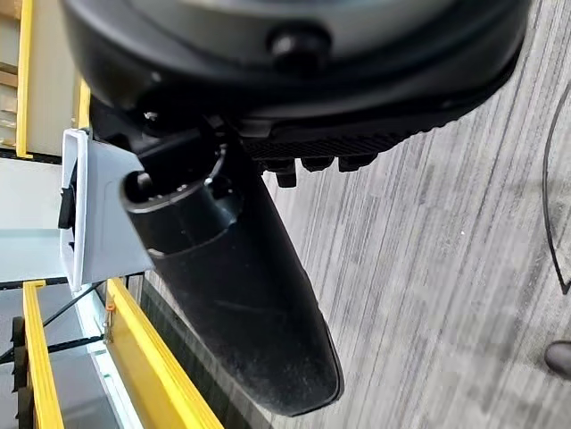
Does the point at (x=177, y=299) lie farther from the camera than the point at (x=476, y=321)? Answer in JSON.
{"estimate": false}
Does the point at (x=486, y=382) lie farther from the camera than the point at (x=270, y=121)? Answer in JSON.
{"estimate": true}
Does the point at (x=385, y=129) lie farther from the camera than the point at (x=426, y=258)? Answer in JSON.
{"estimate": false}
